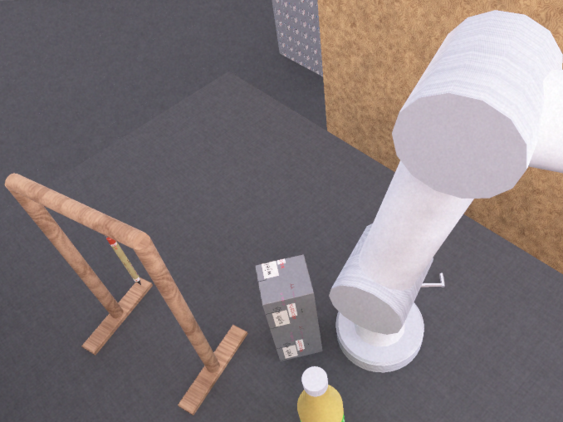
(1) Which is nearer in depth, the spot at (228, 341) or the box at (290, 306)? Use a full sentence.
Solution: In the depth comparison of the spot at (228, 341) and the box at (290, 306), the closer one is the box at (290, 306).
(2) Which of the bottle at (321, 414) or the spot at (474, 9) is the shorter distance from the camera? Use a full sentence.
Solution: Between the spot at (474, 9) and the bottle at (321, 414), the nearer to the camera turns out to be the bottle at (321, 414).
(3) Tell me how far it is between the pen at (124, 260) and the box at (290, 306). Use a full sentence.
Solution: The distance from the pen at (124, 260) to the box at (290, 306) is 24cm.
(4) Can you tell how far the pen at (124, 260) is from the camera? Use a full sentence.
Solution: From where the picture was taken, the pen at (124, 260) is about 67cm away.
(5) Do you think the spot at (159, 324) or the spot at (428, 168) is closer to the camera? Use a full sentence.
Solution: In the comparison between the spot at (159, 324) and the spot at (428, 168), the closer to the camera is the spot at (428, 168).
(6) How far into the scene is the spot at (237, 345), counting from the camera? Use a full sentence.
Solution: The spot at (237, 345) sits 87cm from the camera.
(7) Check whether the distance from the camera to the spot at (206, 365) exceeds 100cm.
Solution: no
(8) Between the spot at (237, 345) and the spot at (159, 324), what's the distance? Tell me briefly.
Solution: Straight-line distance, the spot at (237, 345) to the spot at (159, 324): 16cm.
